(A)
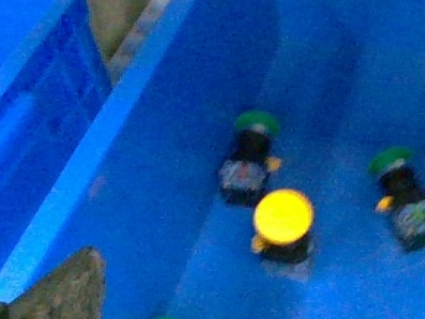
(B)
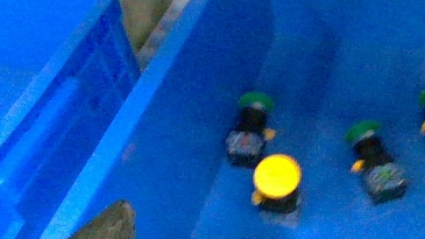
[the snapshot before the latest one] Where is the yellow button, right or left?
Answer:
right
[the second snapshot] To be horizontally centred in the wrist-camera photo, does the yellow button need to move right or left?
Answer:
left
